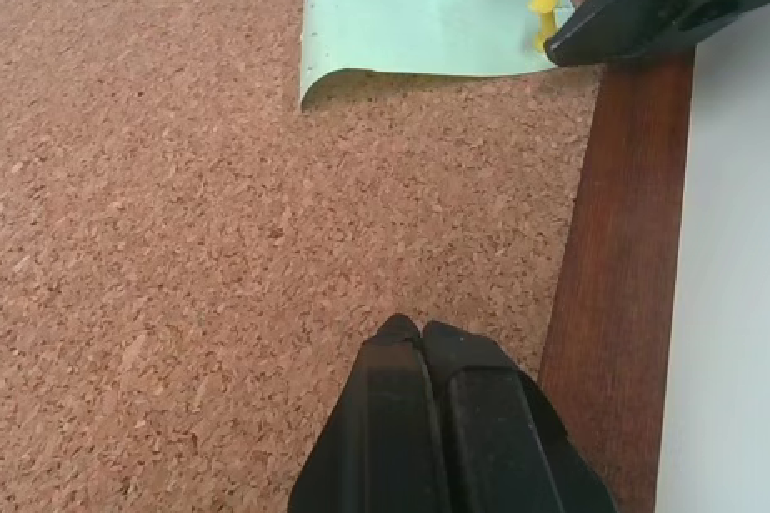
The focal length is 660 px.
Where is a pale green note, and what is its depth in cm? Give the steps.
Location: (395, 17)
Endpoints: (304, 29), (537, 29)
Span in pixels = 537 − 304 = 233 px
True span ≈ 5.7 cm
Distance from the camera = focal length × true span ÷ span in pixels = 660 × 5.7 ÷ 233 = 16.1 cm
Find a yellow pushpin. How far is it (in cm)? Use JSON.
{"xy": [544, 2], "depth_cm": 14.1}
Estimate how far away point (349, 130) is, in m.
0.144
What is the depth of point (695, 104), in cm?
14.8
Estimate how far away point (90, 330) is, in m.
0.122
